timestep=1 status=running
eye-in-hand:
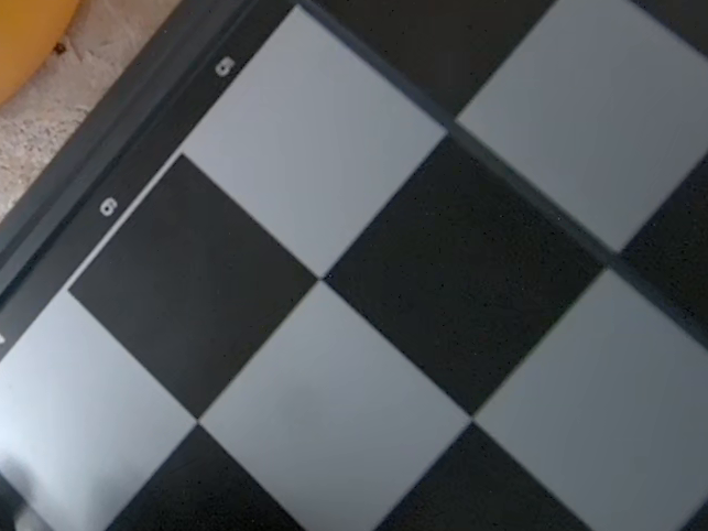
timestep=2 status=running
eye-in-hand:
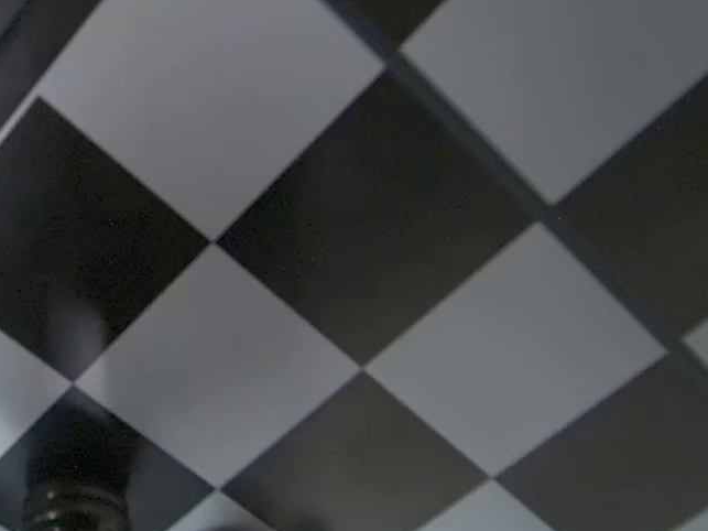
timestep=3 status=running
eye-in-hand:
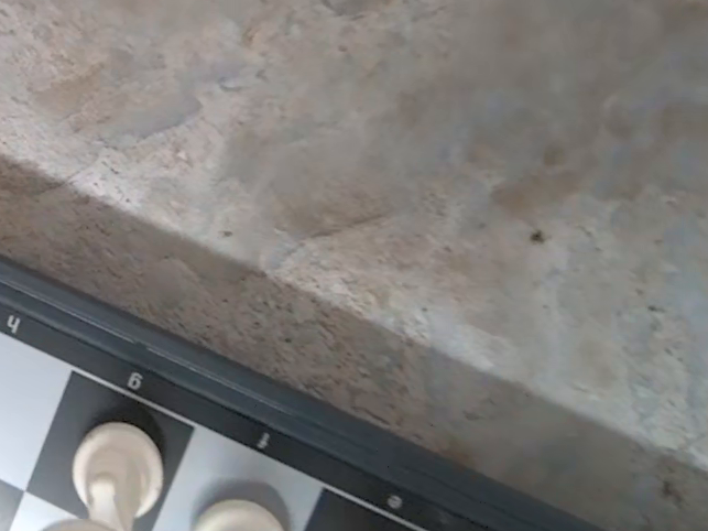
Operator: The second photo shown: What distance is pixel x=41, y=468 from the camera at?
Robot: 10.1cm.
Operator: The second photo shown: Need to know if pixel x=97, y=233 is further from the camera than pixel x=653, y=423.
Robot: No.
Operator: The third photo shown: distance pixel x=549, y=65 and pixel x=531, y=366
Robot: 6.0cm.
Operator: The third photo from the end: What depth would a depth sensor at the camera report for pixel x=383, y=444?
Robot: 11.9cm.
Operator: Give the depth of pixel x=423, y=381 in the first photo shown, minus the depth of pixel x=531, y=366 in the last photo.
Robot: -6.6cm.
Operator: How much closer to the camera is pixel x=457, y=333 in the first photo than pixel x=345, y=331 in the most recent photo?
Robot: 5.5cm.
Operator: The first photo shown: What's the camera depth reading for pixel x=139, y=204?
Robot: 11.2cm.
